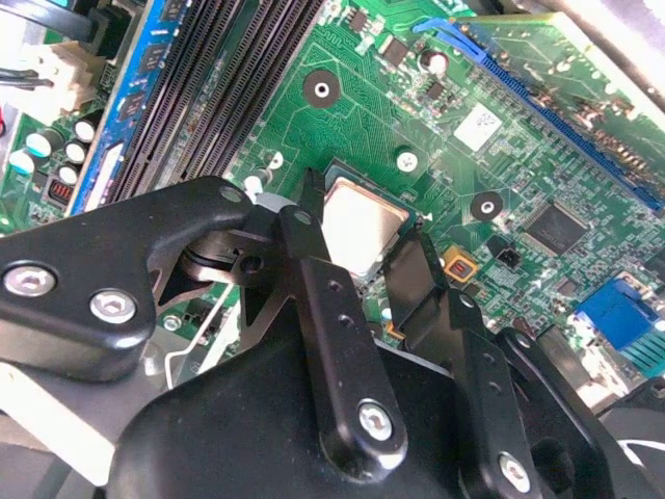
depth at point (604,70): 6.6 cm
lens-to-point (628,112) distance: 7.5 cm
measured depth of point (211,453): 5.4 cm
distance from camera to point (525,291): 17.5 cm
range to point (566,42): 6.6 cm
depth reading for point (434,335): 11.4 cm
